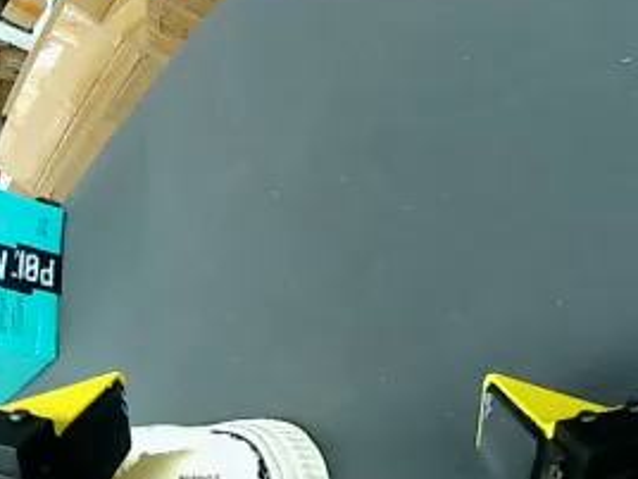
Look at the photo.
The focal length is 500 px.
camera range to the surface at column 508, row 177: 32.9 centimeters.
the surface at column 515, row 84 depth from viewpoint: 32.4 centimeters.
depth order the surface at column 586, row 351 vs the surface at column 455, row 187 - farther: The surface at column 455, row 187.
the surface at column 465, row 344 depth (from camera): 33.9 centimeters.
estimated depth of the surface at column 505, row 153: 32.8 centimeters.
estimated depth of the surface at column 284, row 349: 33.6 centimeters.
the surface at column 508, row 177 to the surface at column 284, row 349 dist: 19.4 centimeters.
